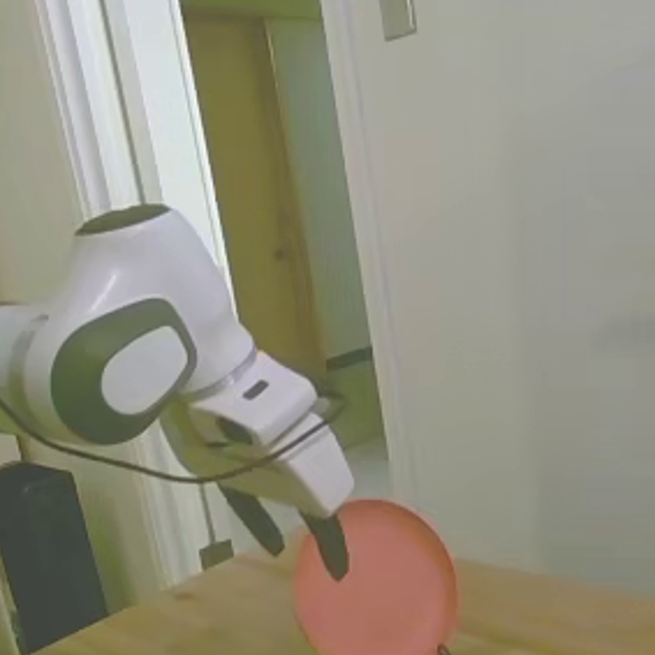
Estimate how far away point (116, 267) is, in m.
0.61
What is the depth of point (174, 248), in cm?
62.9
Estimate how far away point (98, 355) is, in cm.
57.5
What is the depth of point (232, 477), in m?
0.77
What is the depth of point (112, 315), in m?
0.59
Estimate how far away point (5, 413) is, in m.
0.62
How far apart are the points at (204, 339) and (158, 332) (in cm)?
5.7
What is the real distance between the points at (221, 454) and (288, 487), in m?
0.08
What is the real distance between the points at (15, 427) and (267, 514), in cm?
26.2
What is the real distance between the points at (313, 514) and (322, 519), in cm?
1.5
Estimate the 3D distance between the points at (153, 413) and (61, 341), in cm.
7.4
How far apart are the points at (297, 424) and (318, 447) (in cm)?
2.4
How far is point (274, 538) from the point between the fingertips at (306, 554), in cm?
4.1
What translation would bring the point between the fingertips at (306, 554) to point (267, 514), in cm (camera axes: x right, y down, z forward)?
-3.8, -3.5, 1.0
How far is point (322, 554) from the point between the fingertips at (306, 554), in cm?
5.5
